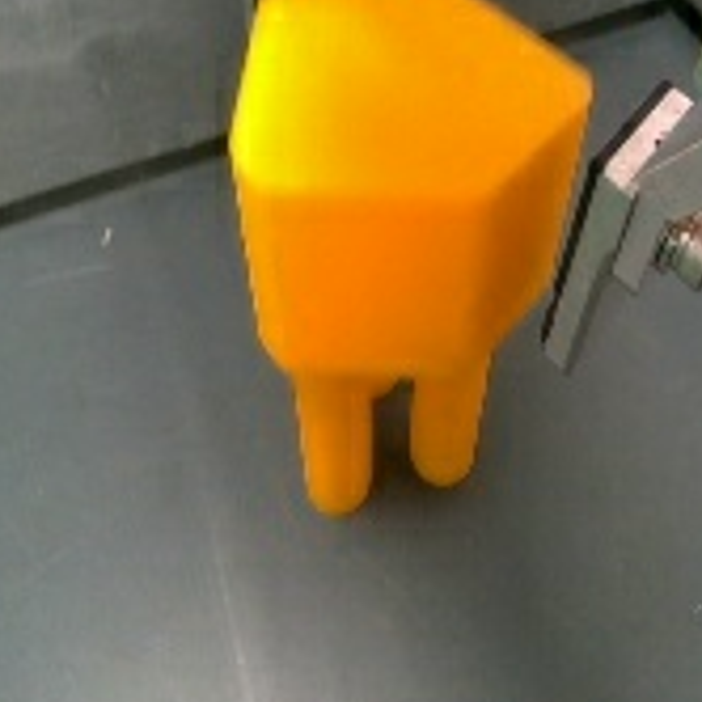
Does the surface at [10, 378] appear closer to the camera than the surface at [412, 594] in this picture?
(A) Yes
(B) No
Answer: (B) No
How much depth separates the surface at [450, 52] from the surface at [437, 682]?
(A) 4.6 centimetres
(B) 14.2 centimetres
(C) 8.1 centimetres
Answer: (A) 4.6 centimetres
Depth to the surface at [74, 167], please.
(A) 93.6 centimetres
(B) 48.0 centimetres
(C) 24.6 centimetres
(D) 182.5 centimetres
Answer: (C) 24.6 centimetres
If you measured straight from the surface at [306, 543] to the surface at [450, 52] with a ruler, what would you get?
(A) 11.0 centimetres
(B) 21.8 centimetres
Answer: (A) 11.0 centimetres
Say which is more distant from the camera: the surface at [361, 35] or the surface at [306, 543].
(A) the surface at [306, 543]
(B) the surface at [361, 35]
Answer: (A) the surface at [306, 543]
